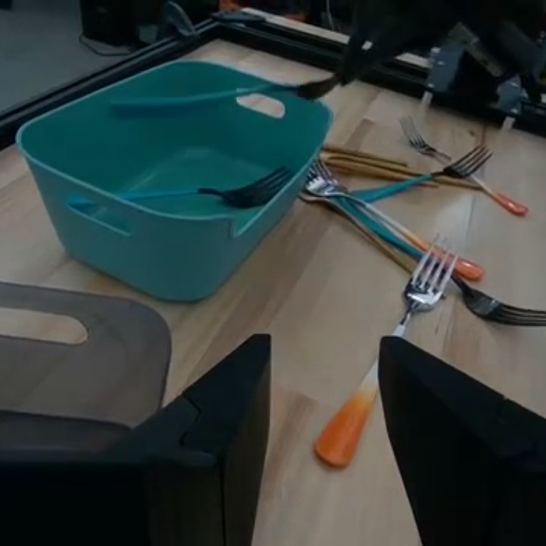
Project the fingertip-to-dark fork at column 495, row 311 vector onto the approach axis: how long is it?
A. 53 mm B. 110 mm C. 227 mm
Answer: C
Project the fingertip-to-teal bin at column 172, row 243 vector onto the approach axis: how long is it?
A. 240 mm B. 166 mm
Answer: B
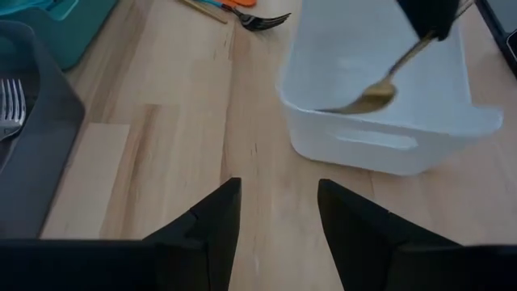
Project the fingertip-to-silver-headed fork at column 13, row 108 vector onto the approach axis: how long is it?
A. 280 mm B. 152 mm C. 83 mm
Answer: B
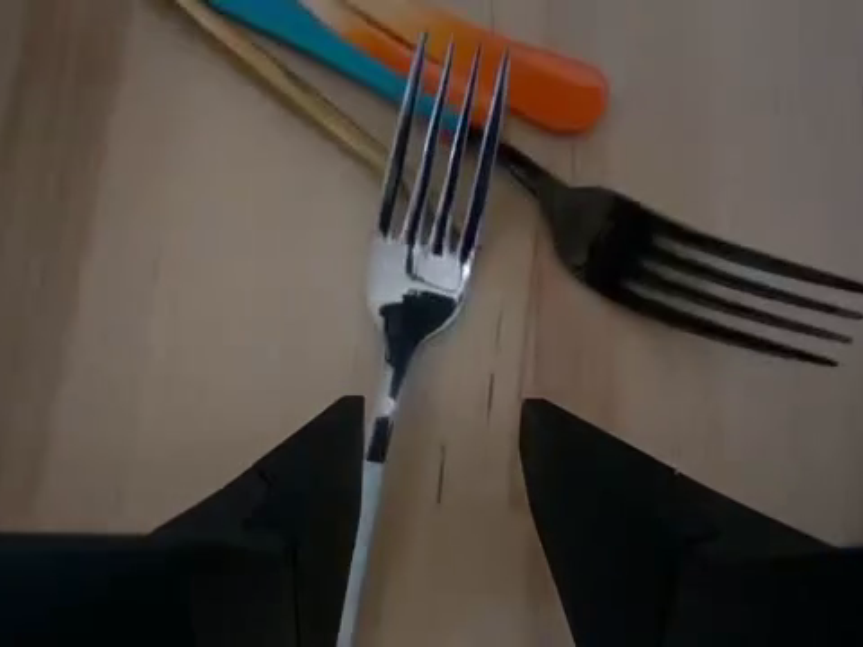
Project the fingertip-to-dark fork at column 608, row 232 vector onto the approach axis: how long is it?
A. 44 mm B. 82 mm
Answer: A
